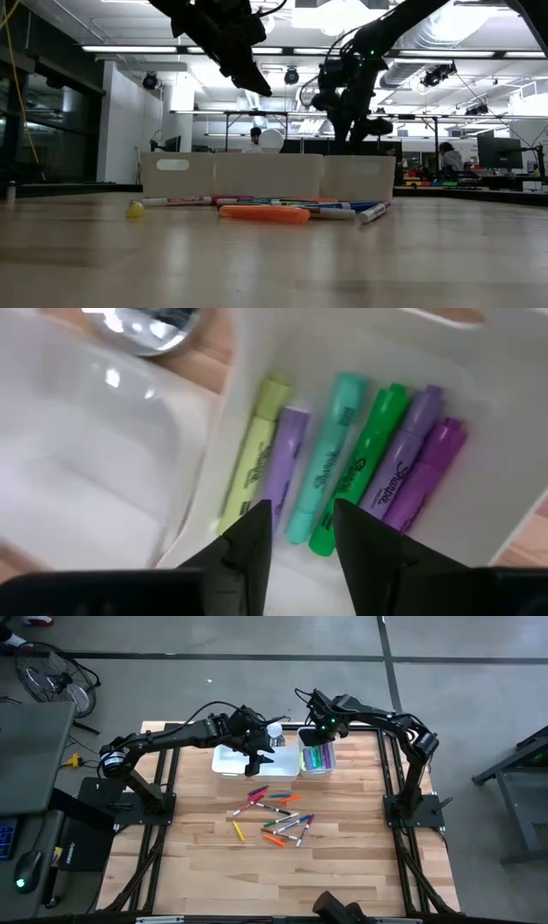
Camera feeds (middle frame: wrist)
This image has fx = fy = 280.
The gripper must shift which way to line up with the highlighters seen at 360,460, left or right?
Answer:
right
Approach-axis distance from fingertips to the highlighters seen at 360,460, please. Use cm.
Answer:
6.2
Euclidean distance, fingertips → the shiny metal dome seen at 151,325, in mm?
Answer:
164
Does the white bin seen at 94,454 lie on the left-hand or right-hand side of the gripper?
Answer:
left
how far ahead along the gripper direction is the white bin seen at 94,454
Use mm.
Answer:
131
